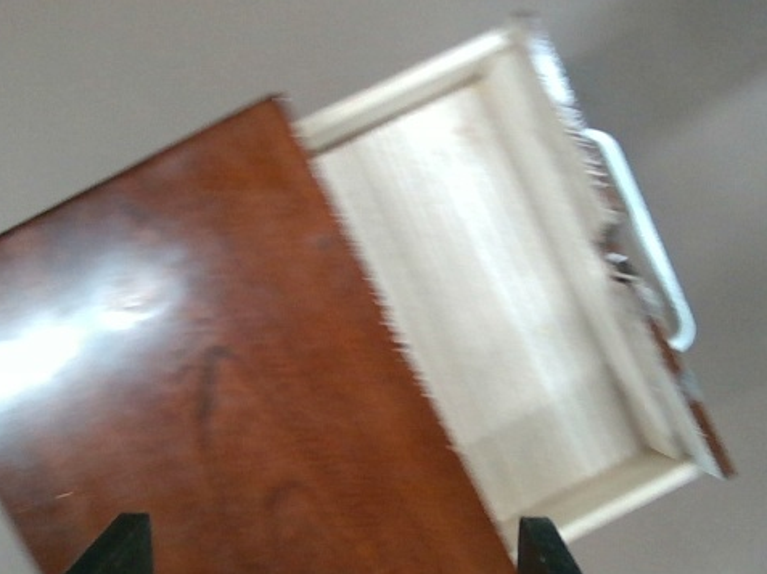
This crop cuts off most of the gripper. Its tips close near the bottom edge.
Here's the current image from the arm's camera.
left or right of the gripper, the handle @ column 652, row 250?
A. right
B. left
A. right
Robot, how far forward along the tool axis is the handle @ column 652, row 250 from your fingertips?
A. 27.4 centimetres
B. 44.5 centimetres
C. 72.2 centimetres
A. 27.4 centimetres
